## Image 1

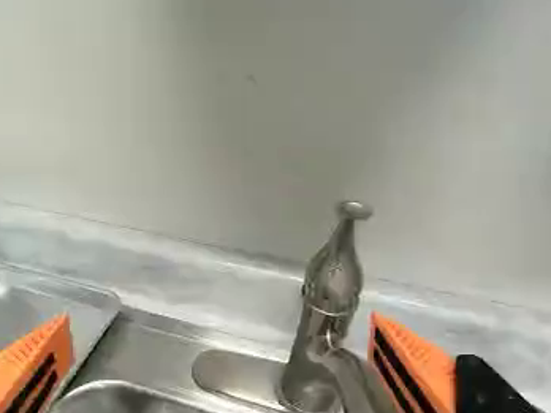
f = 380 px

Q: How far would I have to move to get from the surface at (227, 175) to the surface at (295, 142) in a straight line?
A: 3.1 in
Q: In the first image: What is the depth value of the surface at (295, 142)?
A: 14.4 in
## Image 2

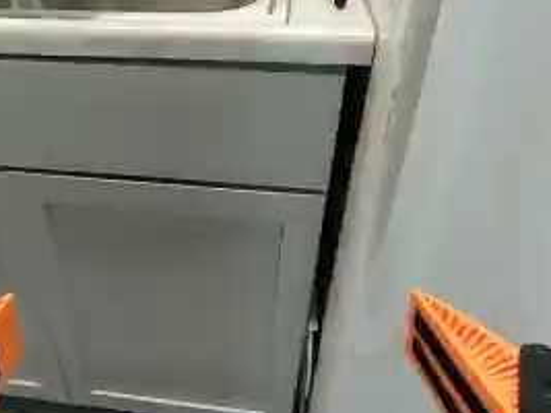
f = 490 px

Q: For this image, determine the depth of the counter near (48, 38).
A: 20.5 in
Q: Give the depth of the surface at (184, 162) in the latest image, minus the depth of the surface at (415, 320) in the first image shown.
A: 7.8 in
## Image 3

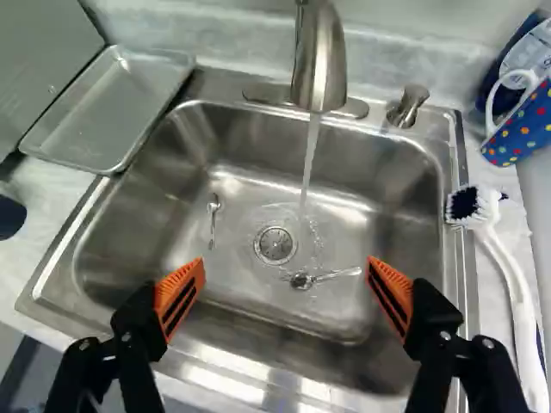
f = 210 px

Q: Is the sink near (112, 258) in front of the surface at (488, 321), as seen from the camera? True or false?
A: false
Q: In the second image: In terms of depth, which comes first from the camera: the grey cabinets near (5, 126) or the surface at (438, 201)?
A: the surface at (438, 201)
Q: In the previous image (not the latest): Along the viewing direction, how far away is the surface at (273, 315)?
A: 30.6 in
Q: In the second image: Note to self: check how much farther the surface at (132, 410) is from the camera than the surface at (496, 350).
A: 30.6 in
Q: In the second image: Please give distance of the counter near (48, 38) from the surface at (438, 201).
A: 17.6 in
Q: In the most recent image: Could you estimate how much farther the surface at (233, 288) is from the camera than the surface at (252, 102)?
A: 2.7 in
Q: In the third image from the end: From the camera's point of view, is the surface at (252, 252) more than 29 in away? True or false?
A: false
